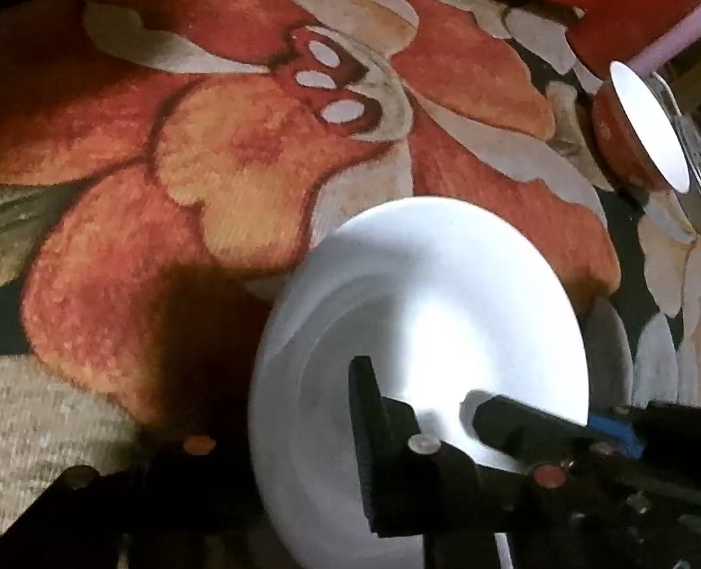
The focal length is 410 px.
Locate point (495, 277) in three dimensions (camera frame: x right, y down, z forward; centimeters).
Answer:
(4.7, -0.2, 13.0)

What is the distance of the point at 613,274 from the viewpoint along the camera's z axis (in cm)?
22.7

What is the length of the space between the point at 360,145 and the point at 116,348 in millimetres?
126

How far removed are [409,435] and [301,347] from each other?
0.141ft

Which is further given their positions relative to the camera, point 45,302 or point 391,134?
point 391,134

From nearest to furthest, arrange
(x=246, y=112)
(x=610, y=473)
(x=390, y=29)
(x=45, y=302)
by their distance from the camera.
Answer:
(x=610, y=473), (x=45, y=302), (x=246, y=112), (x=390, y=29)

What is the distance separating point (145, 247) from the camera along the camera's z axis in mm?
127

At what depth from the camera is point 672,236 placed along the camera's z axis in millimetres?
288

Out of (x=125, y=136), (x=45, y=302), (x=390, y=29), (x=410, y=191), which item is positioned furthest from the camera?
(x=390, y=29)

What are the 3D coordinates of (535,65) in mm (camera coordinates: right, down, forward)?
(142, -161, 256)

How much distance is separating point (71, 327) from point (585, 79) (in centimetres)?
40.1

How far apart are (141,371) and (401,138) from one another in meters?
0.146

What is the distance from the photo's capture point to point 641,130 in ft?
0.841

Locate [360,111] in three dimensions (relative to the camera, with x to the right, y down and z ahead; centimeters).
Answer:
(0.5, -7.8, 17.6)

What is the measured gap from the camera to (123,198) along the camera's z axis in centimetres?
12.7

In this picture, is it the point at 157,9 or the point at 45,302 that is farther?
the point at 157,9

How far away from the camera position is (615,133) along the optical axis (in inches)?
8.68

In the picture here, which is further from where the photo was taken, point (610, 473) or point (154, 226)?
point (154, 226)

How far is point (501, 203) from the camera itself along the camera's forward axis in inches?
7.74

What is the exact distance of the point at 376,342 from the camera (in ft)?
0.455

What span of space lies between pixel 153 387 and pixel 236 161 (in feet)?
0.286

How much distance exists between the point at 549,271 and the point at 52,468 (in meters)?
0.171

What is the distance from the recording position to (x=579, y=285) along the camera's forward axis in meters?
0.209
